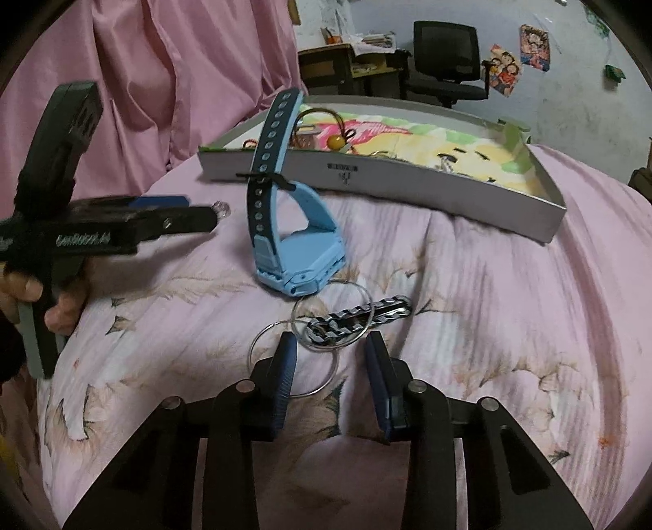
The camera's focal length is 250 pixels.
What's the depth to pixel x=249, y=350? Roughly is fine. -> Roughly 114 millimeters from the viewpoint.
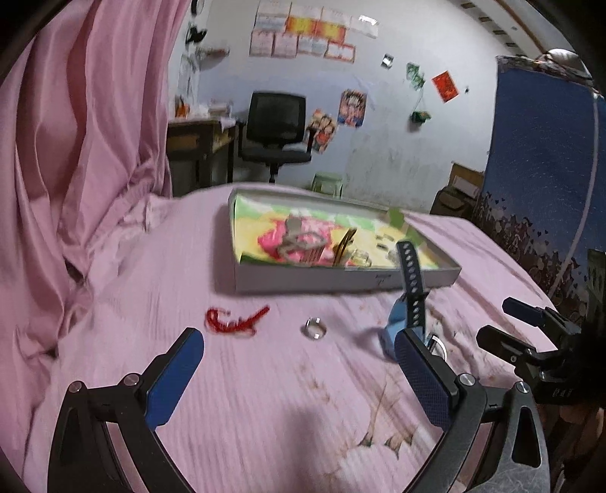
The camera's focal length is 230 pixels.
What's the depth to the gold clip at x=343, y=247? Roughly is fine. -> Roughly 295 millimeters from the viewpoint.
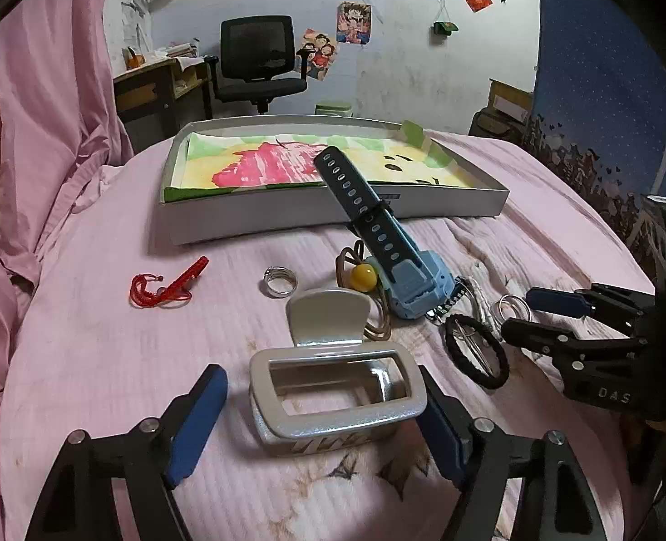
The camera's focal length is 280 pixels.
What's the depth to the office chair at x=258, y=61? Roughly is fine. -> Roughly 1353 millimeters from the viewpoint.
